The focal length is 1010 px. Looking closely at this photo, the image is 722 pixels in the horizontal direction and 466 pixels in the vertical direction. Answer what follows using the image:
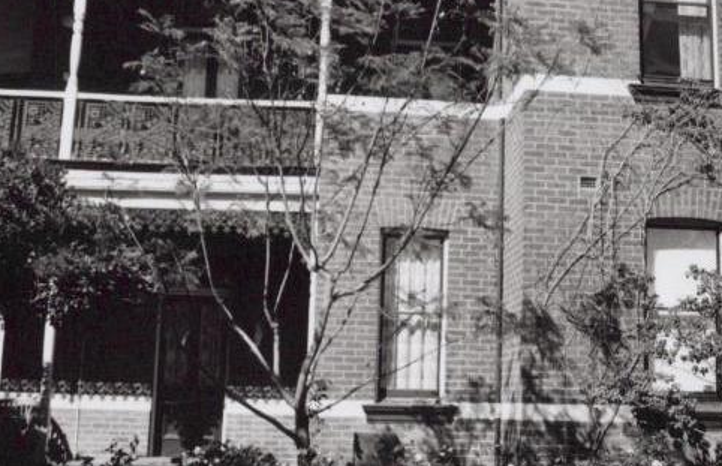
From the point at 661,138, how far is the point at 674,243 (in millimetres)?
1171

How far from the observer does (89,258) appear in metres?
10.3

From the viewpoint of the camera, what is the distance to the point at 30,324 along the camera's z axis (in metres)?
14.9

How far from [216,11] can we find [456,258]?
4597 millimetres

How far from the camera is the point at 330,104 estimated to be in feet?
33.2

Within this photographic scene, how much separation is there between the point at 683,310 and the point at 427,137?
11.5 feet

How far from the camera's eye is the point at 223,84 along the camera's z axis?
580 inches

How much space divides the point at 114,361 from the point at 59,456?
2.09 meters

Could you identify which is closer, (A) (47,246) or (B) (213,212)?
(A) (47,246)

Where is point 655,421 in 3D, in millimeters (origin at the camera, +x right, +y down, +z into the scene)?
(2997, 1921, 10133)

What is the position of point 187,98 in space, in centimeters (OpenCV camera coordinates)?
(-185, -145, 1102)

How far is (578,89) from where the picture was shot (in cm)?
1114

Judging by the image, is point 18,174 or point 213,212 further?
point 213,212

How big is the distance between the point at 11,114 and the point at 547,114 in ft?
21.8

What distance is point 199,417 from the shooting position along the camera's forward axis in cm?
1468

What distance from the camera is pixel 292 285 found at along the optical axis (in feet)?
48.9

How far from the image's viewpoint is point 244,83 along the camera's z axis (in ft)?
32.0

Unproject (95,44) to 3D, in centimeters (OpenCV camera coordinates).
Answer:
(-396, -283, 1546)

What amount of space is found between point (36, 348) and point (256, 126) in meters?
6.84

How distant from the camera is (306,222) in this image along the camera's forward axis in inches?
395
